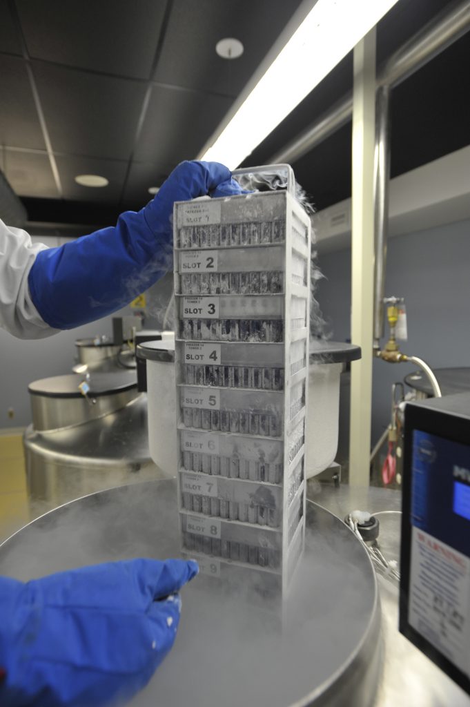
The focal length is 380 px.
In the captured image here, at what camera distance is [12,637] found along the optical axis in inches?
13.6

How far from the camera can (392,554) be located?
0.68m

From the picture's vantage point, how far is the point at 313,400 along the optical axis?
28.5 inches

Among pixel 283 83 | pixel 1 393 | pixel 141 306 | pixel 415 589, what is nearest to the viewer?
pixel 415 589

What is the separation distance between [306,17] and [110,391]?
5.03 feet

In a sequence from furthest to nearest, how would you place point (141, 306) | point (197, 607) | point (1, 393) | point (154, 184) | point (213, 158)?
point (1, 393) → point (154, 184) → point (141, 306) → point (213, 158) → point (197, 607)

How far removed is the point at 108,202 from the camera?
12.8 feet

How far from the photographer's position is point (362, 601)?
1.53 feet

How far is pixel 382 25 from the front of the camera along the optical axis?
1406 millimetres

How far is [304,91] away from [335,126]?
0.30 metres

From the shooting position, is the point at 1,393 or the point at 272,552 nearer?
the point at 272,552

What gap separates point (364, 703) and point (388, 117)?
4.97ft

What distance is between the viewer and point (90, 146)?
253 cm

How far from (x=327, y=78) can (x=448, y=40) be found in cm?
69

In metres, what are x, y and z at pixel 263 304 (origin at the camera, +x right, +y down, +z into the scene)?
(0.03, -0.06, 0.45)

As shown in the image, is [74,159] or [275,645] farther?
[74,159]

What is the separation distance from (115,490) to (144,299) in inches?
69.6

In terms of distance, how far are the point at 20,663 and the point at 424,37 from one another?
168 cm

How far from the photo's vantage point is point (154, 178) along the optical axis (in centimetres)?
315

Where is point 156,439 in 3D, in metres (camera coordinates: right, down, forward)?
(-0.17, 0.18, 0.80)

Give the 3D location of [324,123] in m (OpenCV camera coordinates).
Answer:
(0.39, -1.00, 1.64)

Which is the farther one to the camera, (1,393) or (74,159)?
(1,393)

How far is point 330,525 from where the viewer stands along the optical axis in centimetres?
64
